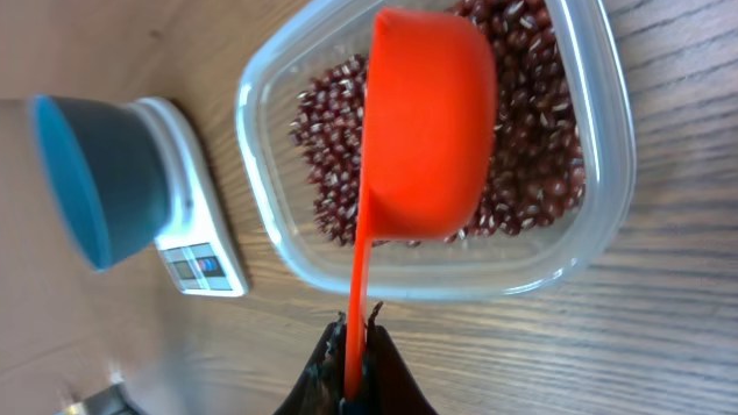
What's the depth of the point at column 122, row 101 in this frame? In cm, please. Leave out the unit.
48.2

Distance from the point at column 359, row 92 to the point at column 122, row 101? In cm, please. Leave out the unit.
44.6

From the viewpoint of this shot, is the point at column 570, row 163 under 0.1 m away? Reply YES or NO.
NO

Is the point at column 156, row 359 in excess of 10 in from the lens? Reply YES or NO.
YES

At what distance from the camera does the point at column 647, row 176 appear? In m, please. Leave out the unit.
0.149

